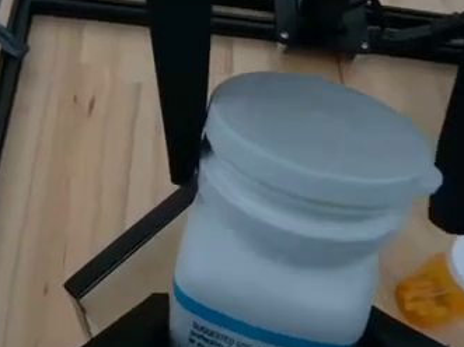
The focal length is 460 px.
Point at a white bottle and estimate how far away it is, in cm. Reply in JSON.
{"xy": [317, 170], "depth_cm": 6.5}
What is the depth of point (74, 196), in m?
0.459
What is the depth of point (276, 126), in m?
0.072
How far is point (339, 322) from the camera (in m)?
0.078
